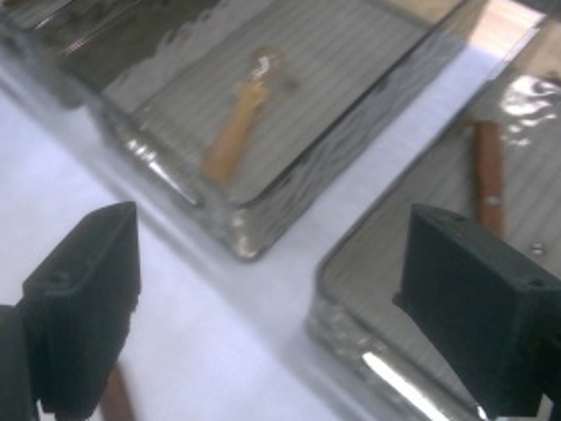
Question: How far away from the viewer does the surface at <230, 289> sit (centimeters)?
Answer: 26 centimeters or so.

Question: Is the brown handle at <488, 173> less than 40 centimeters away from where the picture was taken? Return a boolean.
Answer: true

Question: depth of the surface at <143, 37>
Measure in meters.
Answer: The camera is 0.29 meters from the surface at <143, 37>.

